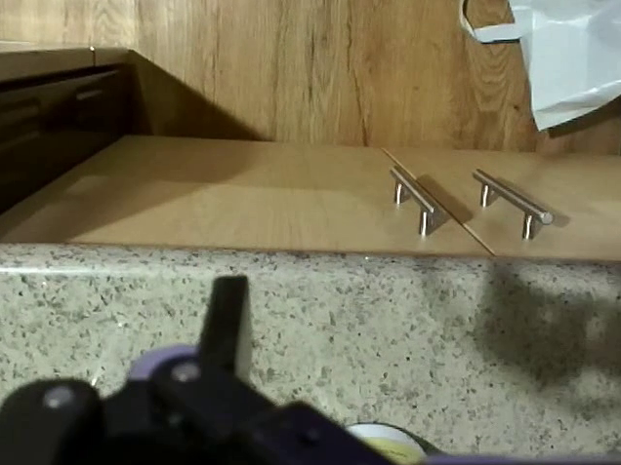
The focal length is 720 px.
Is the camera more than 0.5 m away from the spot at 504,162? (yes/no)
Yes
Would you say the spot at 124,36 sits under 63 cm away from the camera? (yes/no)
No
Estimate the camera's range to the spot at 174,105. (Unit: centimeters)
~120.6 cm
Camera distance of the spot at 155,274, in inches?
~15.6 in
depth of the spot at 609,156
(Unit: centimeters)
~118.4 cm
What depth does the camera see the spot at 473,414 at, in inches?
~17.0 in
